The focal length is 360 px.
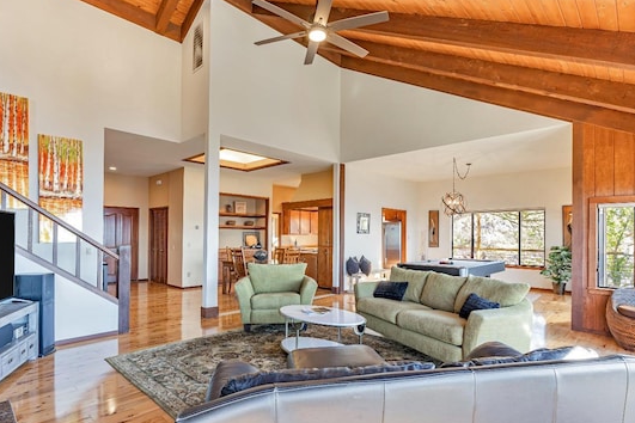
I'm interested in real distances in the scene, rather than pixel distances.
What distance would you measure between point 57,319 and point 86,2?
4.47 meters

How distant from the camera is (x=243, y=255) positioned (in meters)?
7.54

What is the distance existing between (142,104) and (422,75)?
4701 mm

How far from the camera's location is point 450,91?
597 centimetres

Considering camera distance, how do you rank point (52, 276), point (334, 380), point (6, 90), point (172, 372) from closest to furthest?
point (334, 380) → point (172, 372) → point (52, 276) → point (6, 90)

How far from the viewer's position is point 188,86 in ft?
20.4

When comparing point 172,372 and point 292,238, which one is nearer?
point 172,372

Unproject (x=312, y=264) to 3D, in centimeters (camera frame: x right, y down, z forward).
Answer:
(-11, 130, 869)

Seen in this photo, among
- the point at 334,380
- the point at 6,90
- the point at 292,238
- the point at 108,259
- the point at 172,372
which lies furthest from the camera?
the point at 292,238

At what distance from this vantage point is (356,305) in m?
4.60

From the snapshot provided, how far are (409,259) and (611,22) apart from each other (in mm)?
7263

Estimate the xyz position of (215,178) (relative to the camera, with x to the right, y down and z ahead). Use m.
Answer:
(-1.56, -0.50, 5.64)

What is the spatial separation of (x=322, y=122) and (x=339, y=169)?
1046mm

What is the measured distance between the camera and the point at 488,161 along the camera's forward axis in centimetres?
729

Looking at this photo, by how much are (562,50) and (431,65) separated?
2183mm

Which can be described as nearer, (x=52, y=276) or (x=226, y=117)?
(x=52, y=276)

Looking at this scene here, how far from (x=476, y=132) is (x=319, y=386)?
18.1ft

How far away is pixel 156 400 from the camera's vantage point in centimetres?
274

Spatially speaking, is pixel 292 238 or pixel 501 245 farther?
pixel 292 238

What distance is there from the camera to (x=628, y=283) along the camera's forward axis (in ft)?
14.9

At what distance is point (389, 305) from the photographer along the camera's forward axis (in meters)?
4.14

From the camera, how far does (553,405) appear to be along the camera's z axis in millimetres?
1303

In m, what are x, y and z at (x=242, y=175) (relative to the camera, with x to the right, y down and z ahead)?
(-1.89, -0.90, 9.18)
